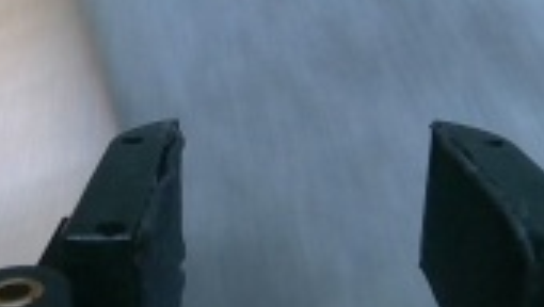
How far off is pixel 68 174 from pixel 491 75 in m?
0.10

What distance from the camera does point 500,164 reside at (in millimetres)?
90

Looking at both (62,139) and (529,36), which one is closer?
(62,139)

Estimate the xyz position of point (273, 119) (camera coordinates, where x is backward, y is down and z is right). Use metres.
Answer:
(-0.155, -0.008, 0.000)

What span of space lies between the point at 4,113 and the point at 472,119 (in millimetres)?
105

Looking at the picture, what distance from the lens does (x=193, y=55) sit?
0.16 m

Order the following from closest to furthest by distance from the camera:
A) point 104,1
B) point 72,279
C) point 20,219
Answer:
point 72,279
point 20,219
point 104,1

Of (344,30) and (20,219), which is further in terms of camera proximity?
(344,30)

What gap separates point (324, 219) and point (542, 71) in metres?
0.07

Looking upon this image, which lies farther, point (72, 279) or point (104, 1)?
point (104, 1)

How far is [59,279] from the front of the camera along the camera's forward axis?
0.07m

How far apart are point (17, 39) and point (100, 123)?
2.9cm

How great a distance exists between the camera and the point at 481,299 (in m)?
0.09

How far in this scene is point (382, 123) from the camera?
0.16 meters

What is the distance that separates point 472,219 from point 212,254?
57 millimetres

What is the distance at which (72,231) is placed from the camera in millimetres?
74

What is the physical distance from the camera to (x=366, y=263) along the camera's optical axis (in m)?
0.14

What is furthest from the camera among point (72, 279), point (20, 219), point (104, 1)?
point (104, 1)

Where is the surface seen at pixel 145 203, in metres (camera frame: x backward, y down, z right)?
(-0.081, 0.006, -0.015)

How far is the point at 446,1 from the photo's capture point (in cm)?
17.2

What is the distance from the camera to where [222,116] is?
6.06 inches

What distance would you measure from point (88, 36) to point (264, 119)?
0.147ft

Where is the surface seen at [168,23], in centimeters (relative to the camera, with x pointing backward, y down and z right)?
(-16.1, -3.0, -2.4)
